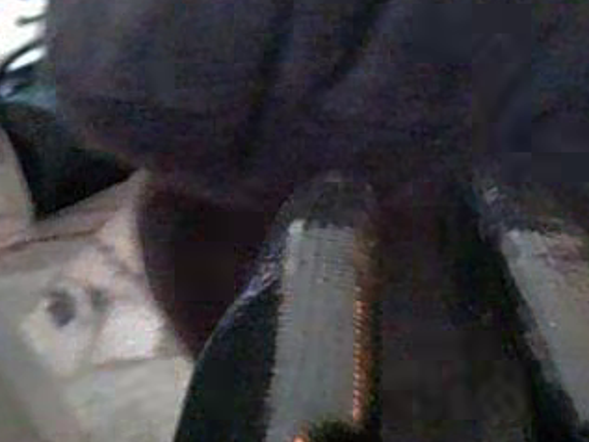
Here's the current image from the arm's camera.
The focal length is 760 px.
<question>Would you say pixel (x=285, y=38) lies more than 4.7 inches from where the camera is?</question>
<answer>yes</answer>
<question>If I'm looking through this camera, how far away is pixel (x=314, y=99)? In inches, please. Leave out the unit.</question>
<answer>6.5</answer>
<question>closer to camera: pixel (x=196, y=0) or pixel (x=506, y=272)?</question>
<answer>pixel (x=506, y=272)</answer>
